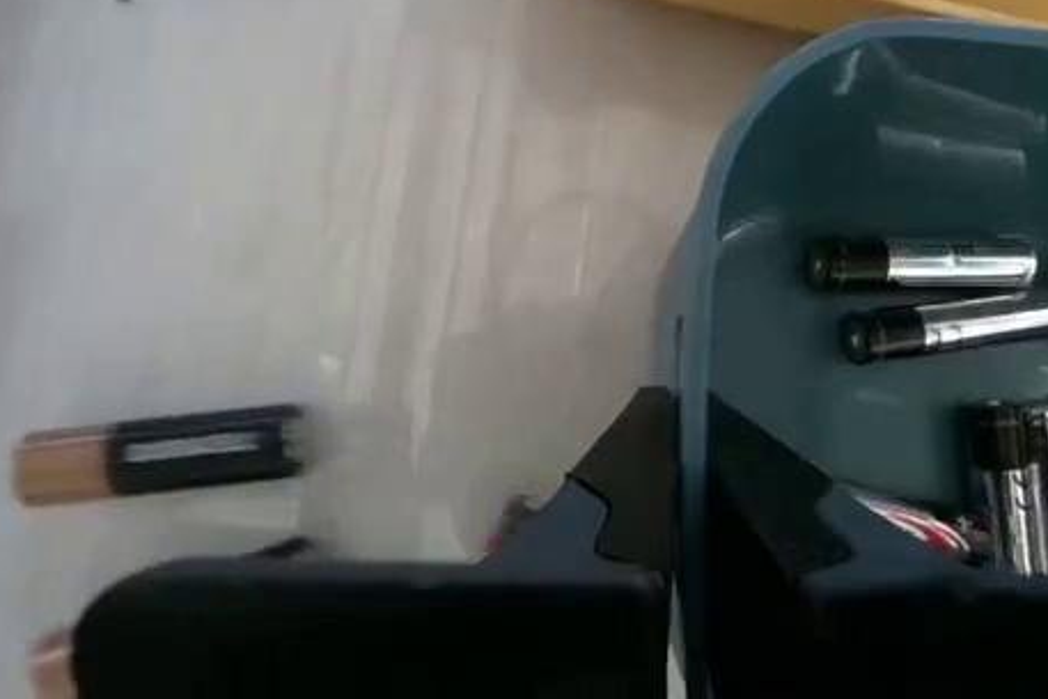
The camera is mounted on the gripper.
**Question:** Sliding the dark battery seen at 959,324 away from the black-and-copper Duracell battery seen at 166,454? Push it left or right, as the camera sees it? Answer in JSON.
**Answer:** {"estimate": "right"}

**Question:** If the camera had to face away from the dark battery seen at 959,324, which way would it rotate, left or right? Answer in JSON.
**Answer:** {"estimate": "left"}

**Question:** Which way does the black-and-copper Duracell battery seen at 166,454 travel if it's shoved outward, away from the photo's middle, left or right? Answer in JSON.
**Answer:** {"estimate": "left"}

